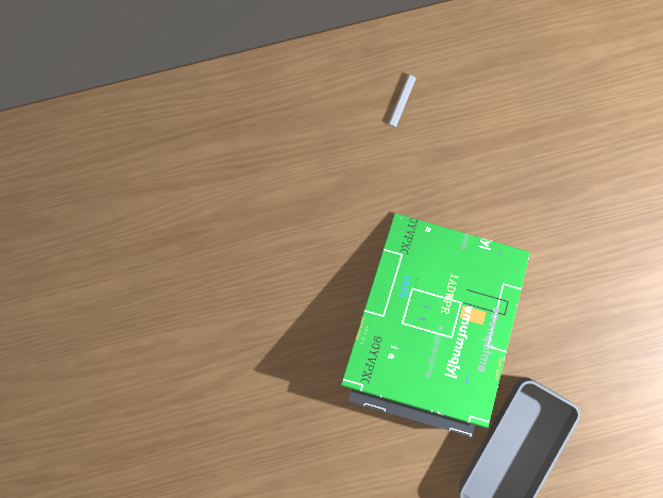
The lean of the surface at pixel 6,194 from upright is 90°.
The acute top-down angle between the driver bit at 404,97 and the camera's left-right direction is 68°.
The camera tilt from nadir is 6°.
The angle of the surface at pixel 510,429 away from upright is 90°.
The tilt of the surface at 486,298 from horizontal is 21°.
